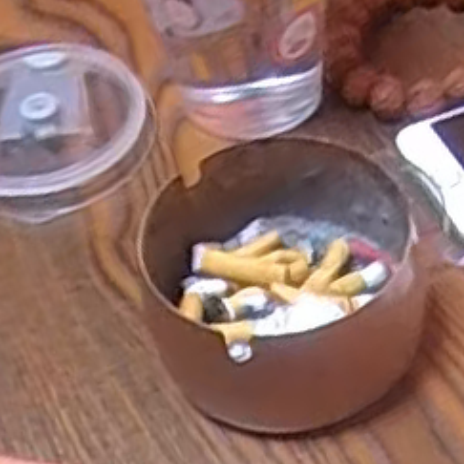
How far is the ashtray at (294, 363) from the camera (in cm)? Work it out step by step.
Edge pixels: (281, 137), (281, 435)
True size ≈ 9.6 cm
Apparent size = 435 − 137 = 298 px
Focal length ≈ 1100 px
Distance = focal length × true size ÷ apparent size = 1100 × 9.6 ÷ 298 = 35.4 cm
